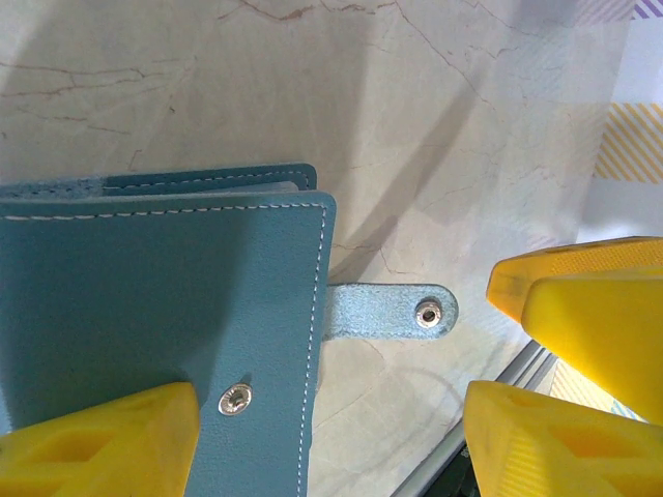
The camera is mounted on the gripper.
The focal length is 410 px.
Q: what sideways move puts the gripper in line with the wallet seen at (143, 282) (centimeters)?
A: Left by 4 centimeters.
